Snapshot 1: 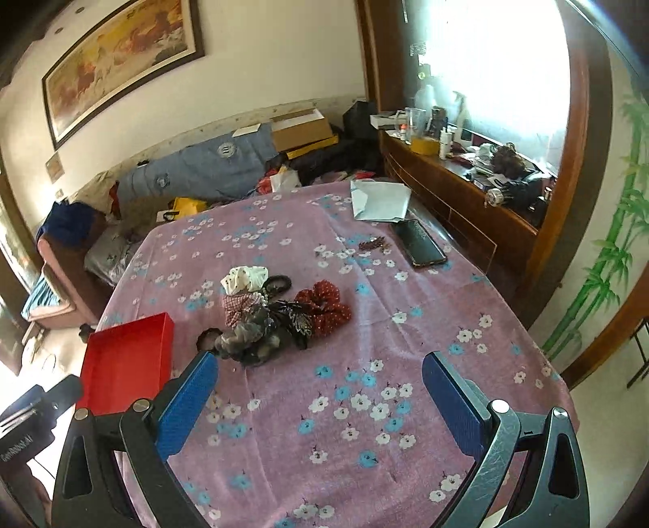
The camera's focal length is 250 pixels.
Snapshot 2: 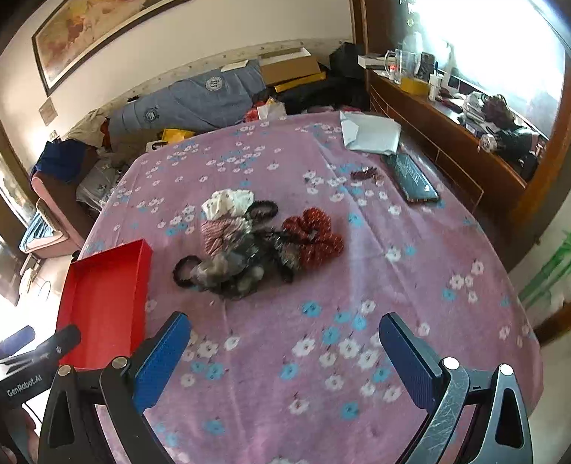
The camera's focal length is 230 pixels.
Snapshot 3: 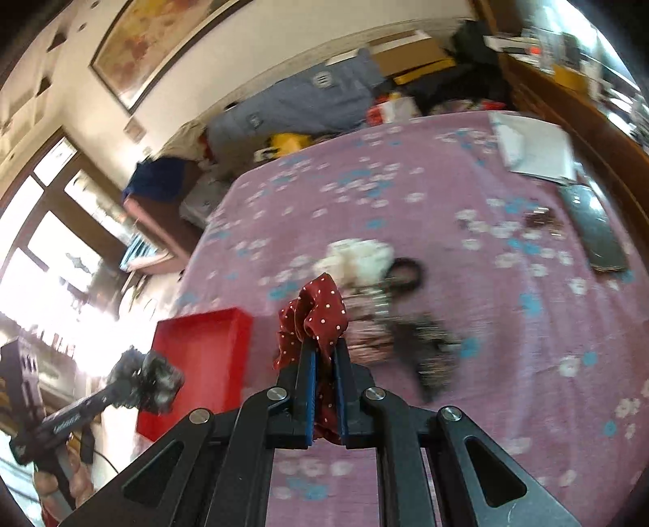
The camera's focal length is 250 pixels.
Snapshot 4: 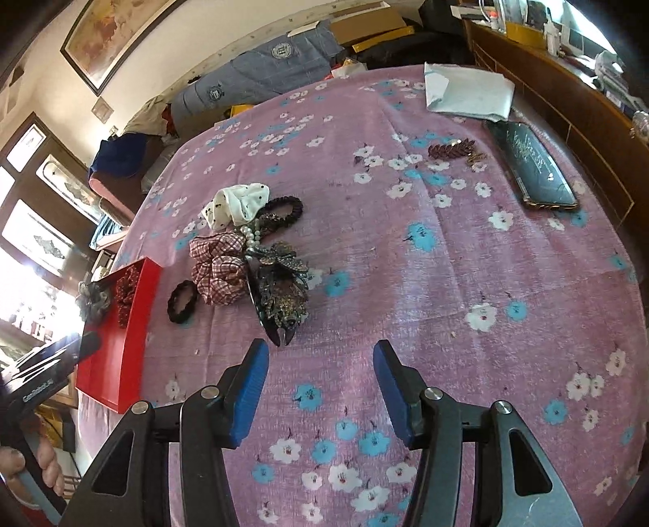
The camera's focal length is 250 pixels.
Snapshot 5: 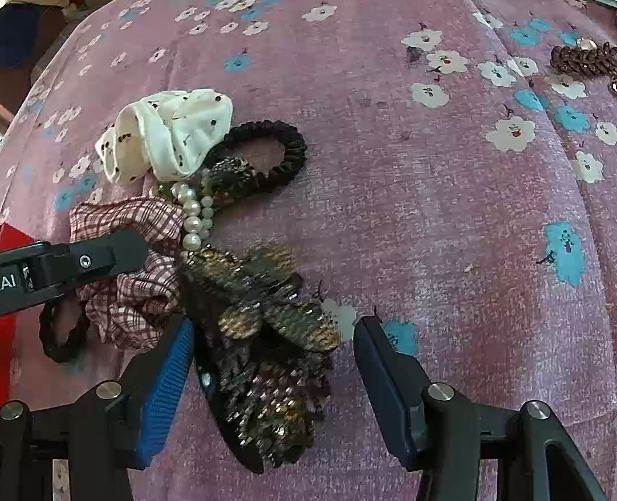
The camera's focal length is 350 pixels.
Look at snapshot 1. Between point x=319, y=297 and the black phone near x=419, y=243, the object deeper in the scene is the black phone near x=419, y=243.
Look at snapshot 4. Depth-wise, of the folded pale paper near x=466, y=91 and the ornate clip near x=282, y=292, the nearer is the ornate clip.
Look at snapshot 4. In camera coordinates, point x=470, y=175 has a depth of 8.4 in.
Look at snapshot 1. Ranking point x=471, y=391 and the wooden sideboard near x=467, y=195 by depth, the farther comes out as the wooden sideboard near x=467, y=195.
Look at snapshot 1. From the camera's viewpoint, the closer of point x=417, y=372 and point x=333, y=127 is point x=417, y=372.
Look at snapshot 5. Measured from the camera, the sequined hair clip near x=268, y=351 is 4.4 in away.
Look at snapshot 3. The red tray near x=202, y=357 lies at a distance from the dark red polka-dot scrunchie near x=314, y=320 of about 12.7 in.
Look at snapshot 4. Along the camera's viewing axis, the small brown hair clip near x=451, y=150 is 9.0 in out.
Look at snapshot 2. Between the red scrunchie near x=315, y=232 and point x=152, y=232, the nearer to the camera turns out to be the red scrunchie near x=315, y=232.
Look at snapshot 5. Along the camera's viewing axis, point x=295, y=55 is 8.3 in out.
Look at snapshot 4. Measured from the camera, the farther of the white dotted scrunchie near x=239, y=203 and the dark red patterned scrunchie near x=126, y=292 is the dark red patterned scrunchie.
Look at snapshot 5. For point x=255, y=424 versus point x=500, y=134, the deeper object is point x=500, y=134.
